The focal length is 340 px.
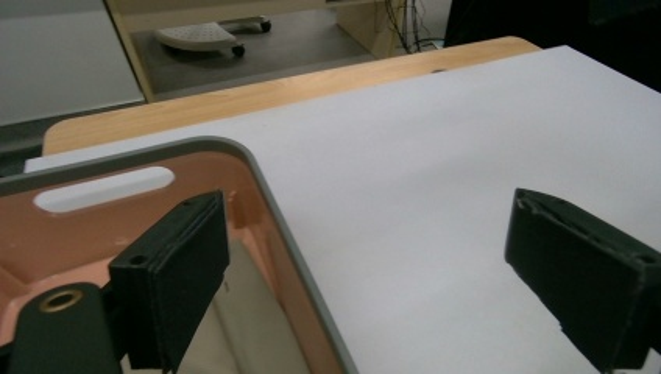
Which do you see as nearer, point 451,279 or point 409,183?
point 451,279

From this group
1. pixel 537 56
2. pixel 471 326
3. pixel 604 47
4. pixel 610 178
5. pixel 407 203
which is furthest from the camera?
pixel 604 47

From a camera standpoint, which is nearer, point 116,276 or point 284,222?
point 116,276

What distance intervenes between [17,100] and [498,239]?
1.516 m

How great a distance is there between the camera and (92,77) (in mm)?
1203

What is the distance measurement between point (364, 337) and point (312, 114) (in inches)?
10.53

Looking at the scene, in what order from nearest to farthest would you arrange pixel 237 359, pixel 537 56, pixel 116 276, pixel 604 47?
pixel 116 276, pixel 237 359, pixel 537 56, pixel 604 47

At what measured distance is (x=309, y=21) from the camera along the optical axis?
6.886 feet

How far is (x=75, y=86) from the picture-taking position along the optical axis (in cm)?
119.7

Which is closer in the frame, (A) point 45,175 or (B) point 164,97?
(A) point 45,175

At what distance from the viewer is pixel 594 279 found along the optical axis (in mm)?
68

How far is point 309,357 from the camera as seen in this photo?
0.200 m

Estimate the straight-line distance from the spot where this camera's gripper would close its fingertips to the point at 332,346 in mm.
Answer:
74

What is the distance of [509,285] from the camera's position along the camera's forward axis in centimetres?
27.2

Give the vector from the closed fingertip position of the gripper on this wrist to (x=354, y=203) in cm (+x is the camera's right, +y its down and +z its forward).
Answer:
(1.3, 0.8, 20.9)

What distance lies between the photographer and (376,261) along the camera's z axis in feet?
0.922

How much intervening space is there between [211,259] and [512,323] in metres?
0.250

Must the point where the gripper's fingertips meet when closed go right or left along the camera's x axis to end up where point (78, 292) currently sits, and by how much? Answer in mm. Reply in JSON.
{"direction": "left", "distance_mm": 54}

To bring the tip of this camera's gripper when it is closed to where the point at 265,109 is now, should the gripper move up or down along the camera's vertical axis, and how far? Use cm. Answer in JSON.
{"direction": "up", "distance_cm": 10.3}

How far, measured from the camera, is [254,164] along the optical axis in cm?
22.4

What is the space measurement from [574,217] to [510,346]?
20.9 cm

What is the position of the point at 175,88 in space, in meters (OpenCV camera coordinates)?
(-0.704, -0.449, 1.524)

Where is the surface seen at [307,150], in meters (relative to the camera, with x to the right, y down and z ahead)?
(-0.025, -0.040, 0.370)

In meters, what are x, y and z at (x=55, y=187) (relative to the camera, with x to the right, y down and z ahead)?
(-0.176, 0.000, 0.214)

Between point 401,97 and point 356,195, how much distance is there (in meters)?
0.190

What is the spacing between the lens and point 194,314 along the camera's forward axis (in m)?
0.074

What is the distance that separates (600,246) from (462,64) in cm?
57.3
